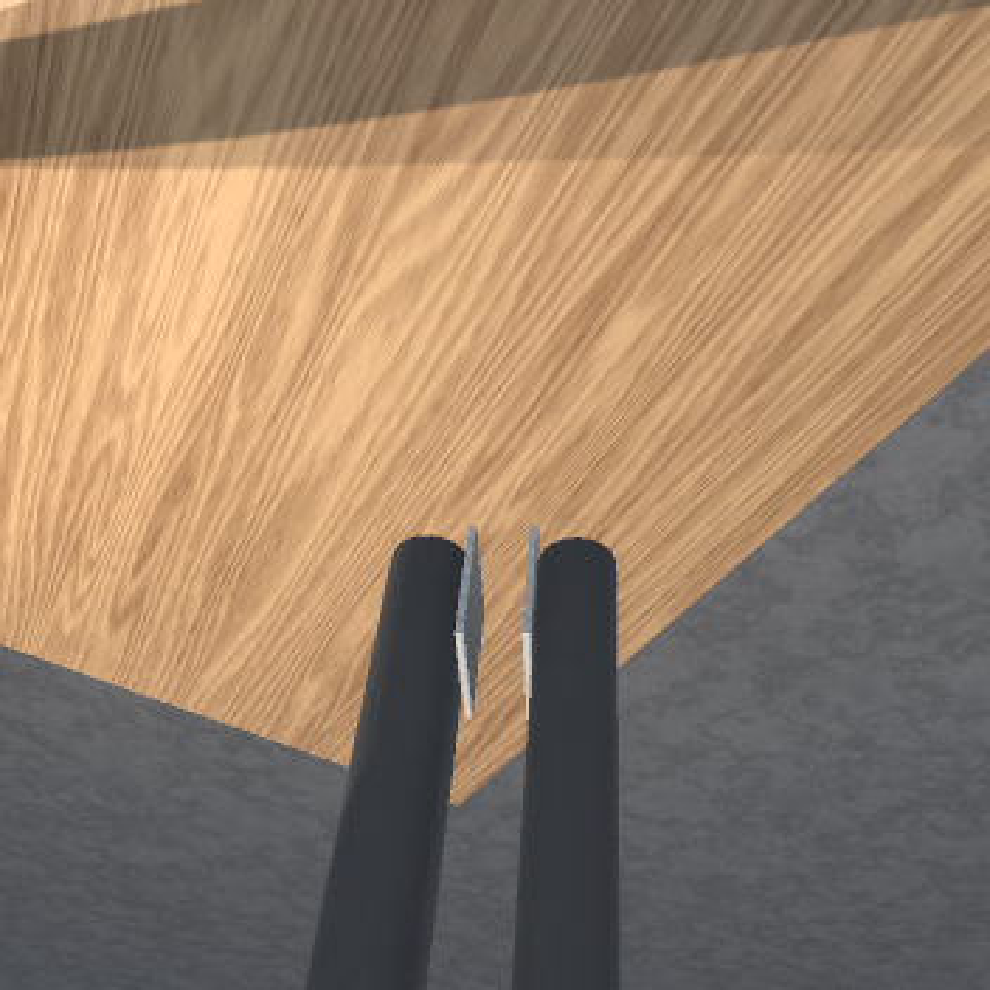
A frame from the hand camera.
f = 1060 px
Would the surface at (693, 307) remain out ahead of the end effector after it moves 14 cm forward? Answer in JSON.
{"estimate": true}

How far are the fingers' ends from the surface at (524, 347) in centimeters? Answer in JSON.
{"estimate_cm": 41.4}

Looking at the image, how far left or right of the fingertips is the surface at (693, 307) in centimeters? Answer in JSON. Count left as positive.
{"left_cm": -5.6}

